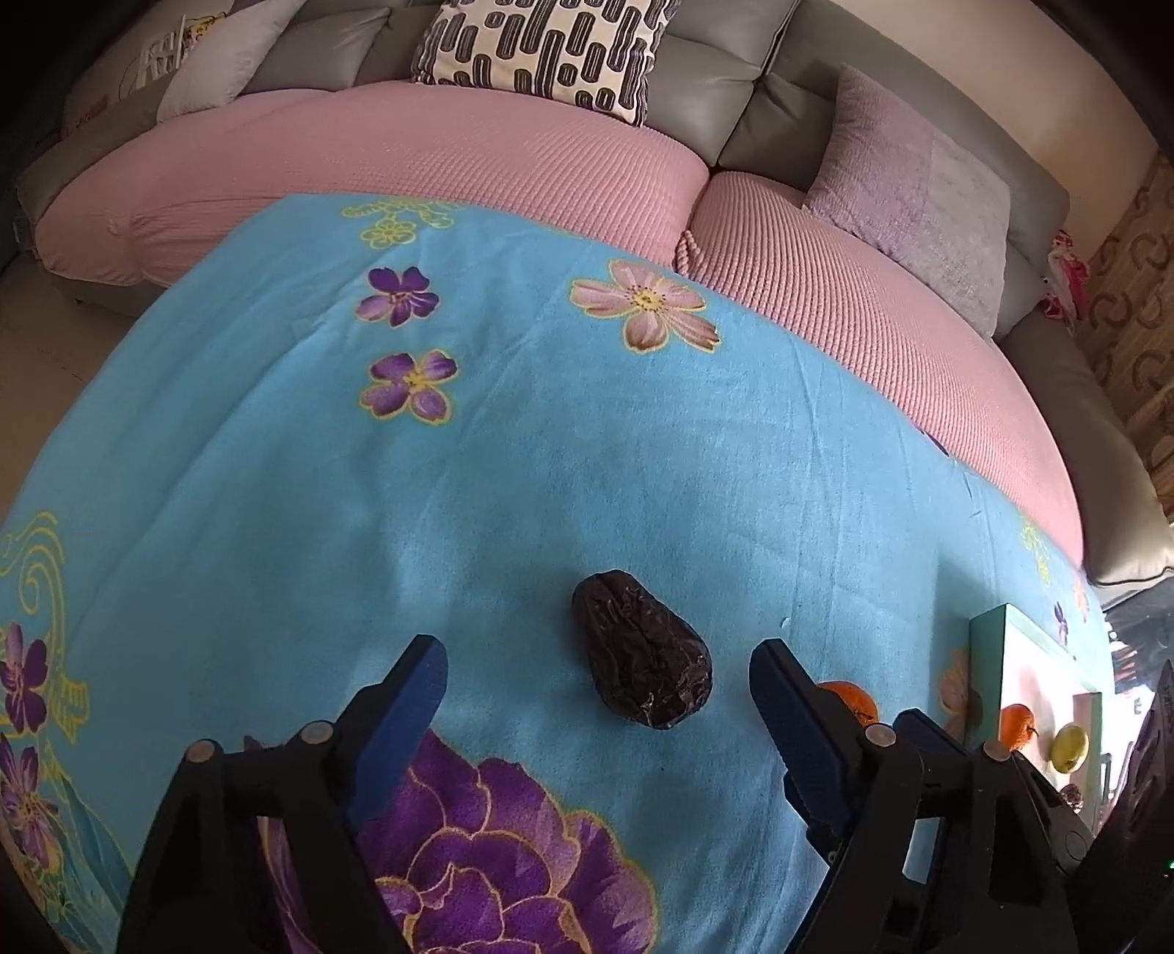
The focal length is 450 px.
Going from the dark wrinkled date near x=644, y=664 to the blue flowered cloth near x=513, y=454, what are the camera-frame left/right, up/down and forward/back distances?
left: 0.047 metres, up: 0.068 metres, forward: 0.045 metres

Would the dark wrinkled date turn out narrow enough for fingers spreading to 0.081 metres? True or false?
true

